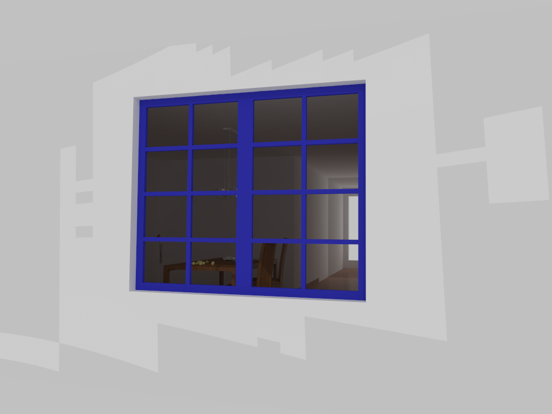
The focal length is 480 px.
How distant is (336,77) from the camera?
3.14 meters

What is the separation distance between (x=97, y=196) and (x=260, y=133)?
3387mm

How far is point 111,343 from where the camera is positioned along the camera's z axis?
349 centimetres

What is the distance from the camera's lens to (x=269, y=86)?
10.7 feet

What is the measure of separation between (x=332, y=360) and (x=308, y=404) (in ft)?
1.10

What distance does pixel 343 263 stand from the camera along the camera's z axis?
14857mm

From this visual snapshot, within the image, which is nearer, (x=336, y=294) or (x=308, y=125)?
(x=336, y=294)

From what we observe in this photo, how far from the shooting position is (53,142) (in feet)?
12.2

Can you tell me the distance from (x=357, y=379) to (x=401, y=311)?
51cm

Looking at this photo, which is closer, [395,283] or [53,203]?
[395,283]

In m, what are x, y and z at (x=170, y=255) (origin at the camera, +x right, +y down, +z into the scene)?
(-2.02, 0.92, 9.13)

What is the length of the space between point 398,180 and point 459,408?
55.6 inches

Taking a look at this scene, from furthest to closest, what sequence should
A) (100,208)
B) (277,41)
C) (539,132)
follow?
(100,208) → (277,41) → (539,132)

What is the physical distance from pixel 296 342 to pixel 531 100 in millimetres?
2069

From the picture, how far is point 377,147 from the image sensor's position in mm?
3052

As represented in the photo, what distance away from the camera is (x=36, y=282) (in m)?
3.69

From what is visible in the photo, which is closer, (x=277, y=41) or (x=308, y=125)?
(x=277, y=41)

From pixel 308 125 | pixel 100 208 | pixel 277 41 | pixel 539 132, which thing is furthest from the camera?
pixel 308 125

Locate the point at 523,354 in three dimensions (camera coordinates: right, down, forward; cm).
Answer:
(143, 86, 277)

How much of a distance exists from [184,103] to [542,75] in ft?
7.71

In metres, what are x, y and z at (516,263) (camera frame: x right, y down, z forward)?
(1.41, 0.33, 2.80)

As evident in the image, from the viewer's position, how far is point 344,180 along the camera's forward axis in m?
12.6

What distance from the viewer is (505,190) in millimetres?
2837
